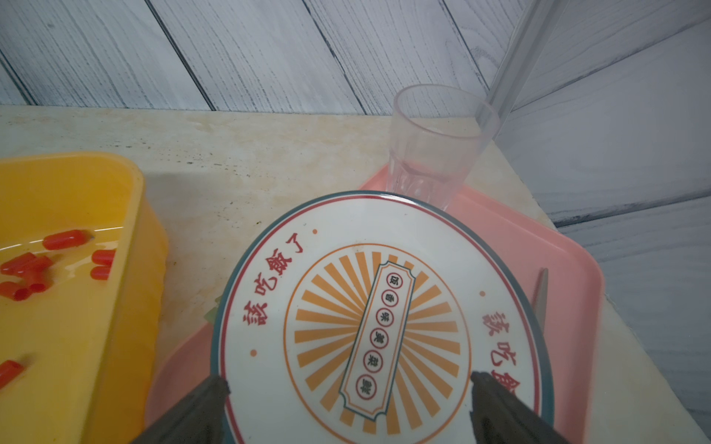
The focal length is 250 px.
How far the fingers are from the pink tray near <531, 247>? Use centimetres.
22.9

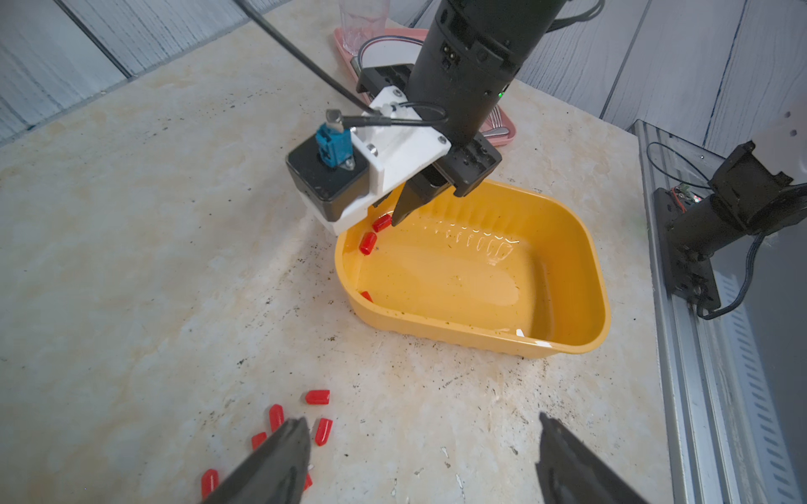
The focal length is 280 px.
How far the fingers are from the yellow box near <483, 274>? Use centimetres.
23.5

